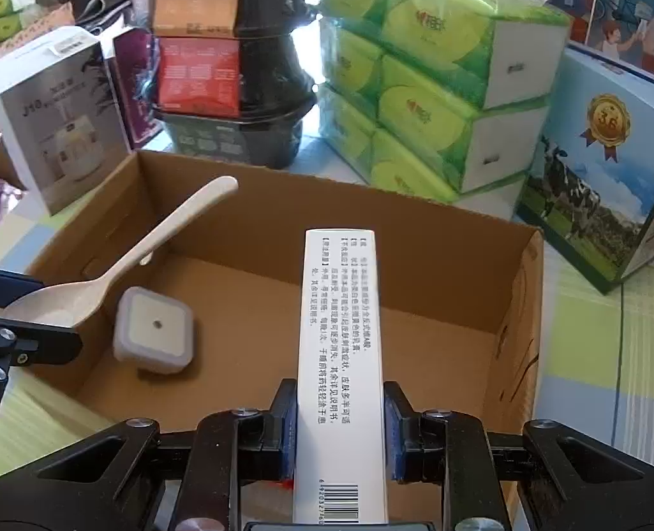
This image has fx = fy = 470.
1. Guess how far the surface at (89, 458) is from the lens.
The camera is 7.7 centimetres from the surface at (89, 458).
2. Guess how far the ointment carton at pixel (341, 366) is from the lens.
The camera is 13.1 centimetres from the ointment carton at pixel (341, 366).
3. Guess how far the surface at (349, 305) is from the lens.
The camera is 14.3 centimetres from the surface at (349, 305).
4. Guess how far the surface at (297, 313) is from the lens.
The camera is 42.3 centimetres from the surface at (297, 313).
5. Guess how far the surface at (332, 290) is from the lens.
The camera is 14.7 centimetres from the surface at (332, 290).
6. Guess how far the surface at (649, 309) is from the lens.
The camera is 41.3 centimetres from the surface at (649, 309).
